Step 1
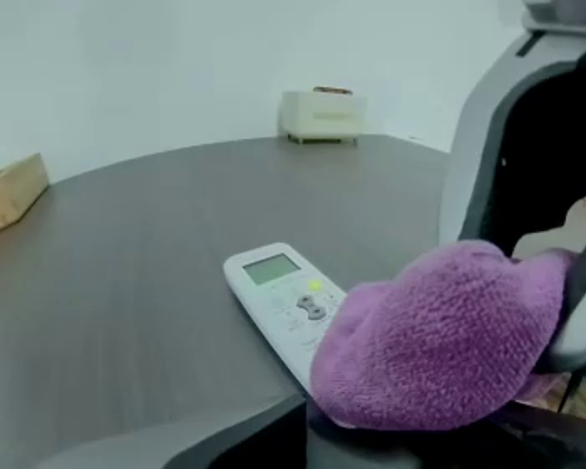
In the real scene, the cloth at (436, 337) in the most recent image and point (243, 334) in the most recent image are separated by 112 mm, point to point.
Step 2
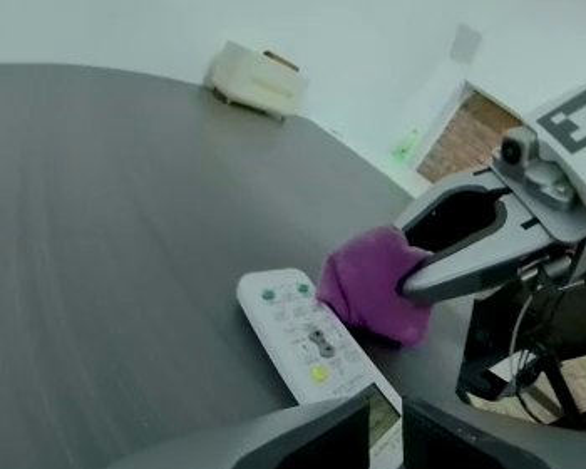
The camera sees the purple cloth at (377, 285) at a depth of 147 mm.
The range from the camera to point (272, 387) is 118 mm.
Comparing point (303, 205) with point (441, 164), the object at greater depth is point (441, 164).
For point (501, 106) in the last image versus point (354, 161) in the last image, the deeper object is point (501, 106) in the last image.
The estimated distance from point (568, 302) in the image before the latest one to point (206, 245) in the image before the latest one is 243 mm.
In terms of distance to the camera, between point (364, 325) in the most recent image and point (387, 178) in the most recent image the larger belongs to point (387, 178) in the most recent image.
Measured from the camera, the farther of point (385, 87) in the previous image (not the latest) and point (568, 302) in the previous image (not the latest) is point (385, 87) in the previous image (not the latest).
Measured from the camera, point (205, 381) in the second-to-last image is 115 mm away.
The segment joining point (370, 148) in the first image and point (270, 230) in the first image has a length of 513 mm.
